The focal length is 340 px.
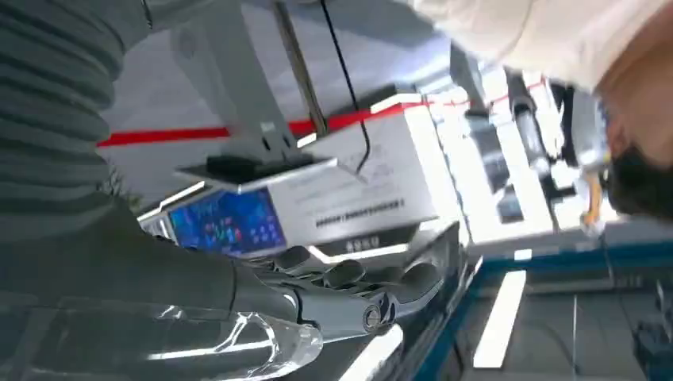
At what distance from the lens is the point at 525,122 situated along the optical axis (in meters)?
1.664

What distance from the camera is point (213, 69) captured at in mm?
1132

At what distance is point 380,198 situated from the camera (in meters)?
6.104

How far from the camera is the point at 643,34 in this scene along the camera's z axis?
512 mm

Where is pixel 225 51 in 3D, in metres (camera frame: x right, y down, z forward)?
(-0.374, -0.475, 1.151)

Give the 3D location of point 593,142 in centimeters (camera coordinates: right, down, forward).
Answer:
(109.2, -21.5, 144.8)

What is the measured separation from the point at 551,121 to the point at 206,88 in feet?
5.145

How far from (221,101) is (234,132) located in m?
0.114

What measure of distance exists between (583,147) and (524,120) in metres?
0.286

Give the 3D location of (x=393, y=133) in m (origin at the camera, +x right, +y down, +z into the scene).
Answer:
(0.956, -1.004, 5.834)

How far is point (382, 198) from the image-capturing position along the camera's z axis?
19.971 feet

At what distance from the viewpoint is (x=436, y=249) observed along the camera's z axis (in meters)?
3.184

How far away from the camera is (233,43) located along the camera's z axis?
1.187m

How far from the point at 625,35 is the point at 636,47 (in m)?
0.025

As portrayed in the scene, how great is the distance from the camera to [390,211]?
607.7 cm

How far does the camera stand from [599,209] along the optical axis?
153.5 cm

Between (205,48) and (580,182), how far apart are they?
5.511 feet

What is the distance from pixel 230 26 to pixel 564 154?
1569mm
